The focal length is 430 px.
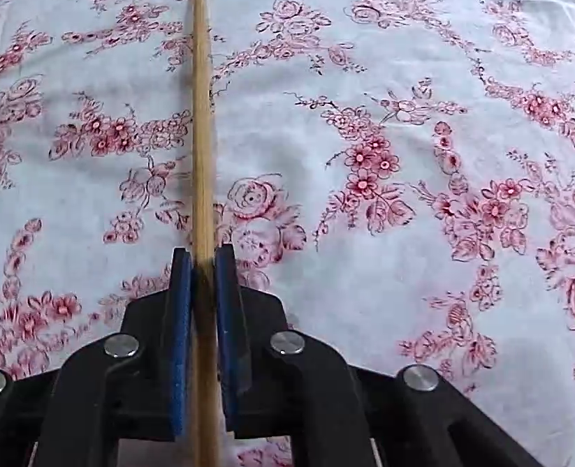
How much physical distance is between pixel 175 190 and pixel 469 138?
115 mm

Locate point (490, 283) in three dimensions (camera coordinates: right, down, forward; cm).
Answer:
(6.7, 1.9, 13.0)

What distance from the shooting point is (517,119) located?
6.46 inches

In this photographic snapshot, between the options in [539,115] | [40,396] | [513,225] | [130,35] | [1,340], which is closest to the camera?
[40,396]

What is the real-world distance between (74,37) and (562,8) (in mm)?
302

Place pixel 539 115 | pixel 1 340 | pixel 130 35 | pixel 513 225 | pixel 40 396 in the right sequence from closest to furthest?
pixel 40 396, pixel 1 340, pixel 513 225, pixel 539 115, pixel 130 35

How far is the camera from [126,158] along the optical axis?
155 mm

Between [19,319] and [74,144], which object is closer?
[19,319]

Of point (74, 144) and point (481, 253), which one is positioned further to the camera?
point (74, 144)

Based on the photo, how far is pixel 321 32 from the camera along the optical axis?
191 mm

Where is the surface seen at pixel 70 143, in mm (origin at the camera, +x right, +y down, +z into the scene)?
(-89, -35, 159)

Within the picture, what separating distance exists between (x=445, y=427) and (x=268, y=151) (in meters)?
0.116

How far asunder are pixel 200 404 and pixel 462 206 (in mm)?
105

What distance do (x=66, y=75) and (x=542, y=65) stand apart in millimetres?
243

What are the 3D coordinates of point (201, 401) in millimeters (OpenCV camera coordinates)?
(-21, 47, 110)

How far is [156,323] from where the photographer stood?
88 millimetres

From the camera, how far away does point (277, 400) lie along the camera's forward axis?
76 mm

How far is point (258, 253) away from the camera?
137mm

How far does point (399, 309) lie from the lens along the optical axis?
5.01 inches

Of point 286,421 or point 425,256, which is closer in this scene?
point 286,421

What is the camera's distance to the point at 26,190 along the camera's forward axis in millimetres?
147

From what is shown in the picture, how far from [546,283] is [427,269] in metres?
0.046

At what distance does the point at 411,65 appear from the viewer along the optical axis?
0.590ft
